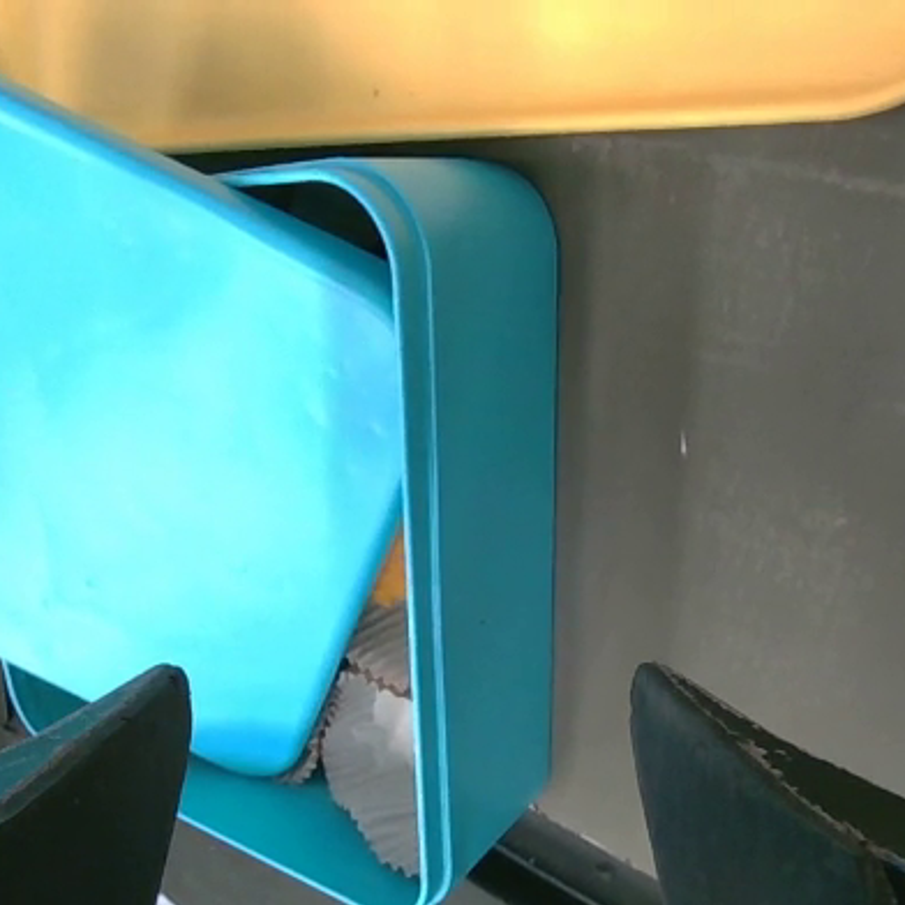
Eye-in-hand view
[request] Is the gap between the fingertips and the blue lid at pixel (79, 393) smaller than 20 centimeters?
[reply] yes
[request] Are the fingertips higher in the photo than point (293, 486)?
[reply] no
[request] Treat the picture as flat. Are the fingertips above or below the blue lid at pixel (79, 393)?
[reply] below
